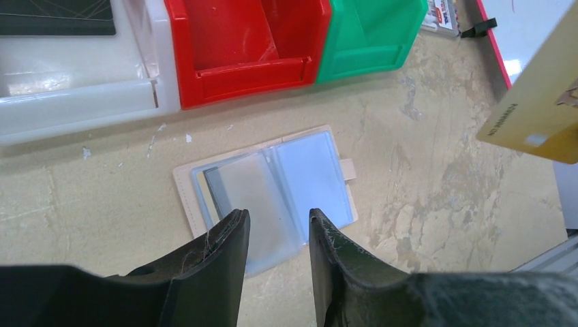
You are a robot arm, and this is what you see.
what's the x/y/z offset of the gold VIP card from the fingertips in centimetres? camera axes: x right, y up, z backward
[13.4, 4.7, -0.6]

